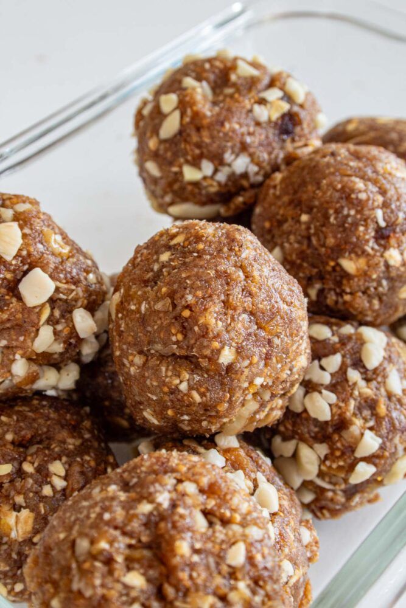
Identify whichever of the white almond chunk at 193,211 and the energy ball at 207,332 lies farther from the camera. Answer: white almond chunk
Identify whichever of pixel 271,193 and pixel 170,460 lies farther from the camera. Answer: pixel 271,193
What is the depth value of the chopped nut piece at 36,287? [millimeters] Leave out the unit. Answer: 202
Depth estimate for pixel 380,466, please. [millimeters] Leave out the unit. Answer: 213
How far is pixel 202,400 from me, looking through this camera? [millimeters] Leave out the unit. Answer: 195
